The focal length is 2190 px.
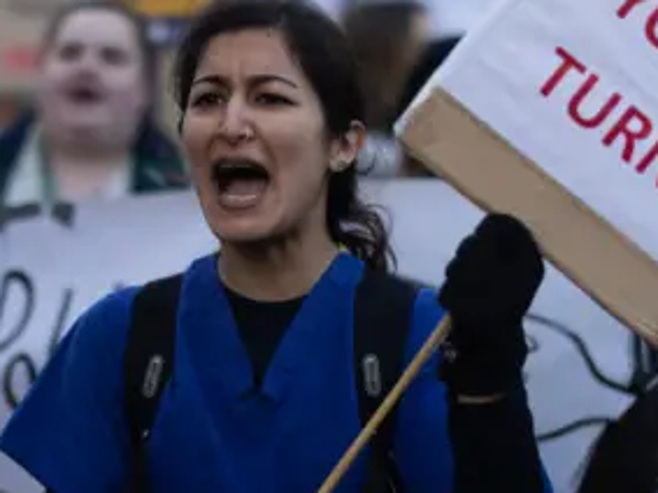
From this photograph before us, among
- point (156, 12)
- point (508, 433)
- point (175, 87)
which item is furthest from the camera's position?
point (156, 12)

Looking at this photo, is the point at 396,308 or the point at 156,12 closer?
the point at 396,308

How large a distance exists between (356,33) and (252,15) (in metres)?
3.63

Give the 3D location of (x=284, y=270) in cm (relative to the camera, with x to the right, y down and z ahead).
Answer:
(-5, 3, 242)

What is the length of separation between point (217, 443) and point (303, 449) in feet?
0.30

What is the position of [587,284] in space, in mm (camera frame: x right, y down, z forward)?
(283, 42, 2395)

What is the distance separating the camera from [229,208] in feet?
7.86

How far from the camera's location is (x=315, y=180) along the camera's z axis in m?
2.44

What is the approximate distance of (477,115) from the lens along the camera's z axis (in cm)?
242

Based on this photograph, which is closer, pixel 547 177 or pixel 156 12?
pixel 547 177

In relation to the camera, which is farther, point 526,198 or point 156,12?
point 156,12

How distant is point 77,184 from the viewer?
4774 millimetres

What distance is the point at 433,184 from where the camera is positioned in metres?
3.43

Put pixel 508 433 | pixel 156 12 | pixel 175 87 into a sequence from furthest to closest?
pixel 156 12 → pixel 175 87 → pixel 508 433

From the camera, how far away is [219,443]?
2326mm

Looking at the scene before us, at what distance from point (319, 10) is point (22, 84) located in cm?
1155

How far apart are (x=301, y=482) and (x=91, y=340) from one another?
0.31m

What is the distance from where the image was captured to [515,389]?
2.22 meters

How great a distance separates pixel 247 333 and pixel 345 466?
208 mm

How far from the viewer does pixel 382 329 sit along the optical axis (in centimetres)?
238

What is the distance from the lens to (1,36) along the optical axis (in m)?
14.1

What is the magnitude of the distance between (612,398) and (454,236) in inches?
15.0

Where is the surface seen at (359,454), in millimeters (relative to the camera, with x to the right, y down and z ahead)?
(33, 222, 2350)
